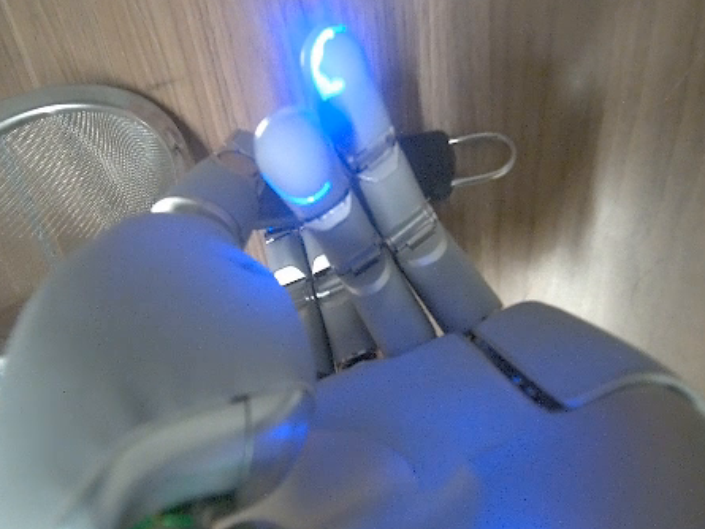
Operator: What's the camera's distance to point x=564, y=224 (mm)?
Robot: It's roughly 135 mm from the lens.
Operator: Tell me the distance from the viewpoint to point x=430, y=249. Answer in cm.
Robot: I'd say 10.4 cm.
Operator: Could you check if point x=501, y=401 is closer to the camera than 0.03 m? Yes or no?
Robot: no
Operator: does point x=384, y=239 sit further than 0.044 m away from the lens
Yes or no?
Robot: yes
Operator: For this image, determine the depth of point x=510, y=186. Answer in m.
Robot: Close to 0.139 m.
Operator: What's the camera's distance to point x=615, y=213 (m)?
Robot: It's 0.127 m away.
